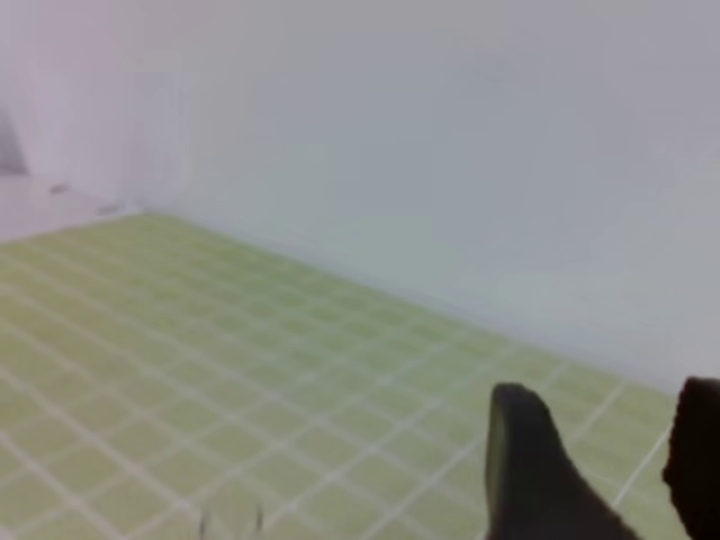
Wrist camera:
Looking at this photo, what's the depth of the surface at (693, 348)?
525 millimeters
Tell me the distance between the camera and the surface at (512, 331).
621 millimeters
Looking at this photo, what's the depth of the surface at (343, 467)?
426 millimeters
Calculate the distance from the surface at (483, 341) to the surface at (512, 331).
33 millimeters
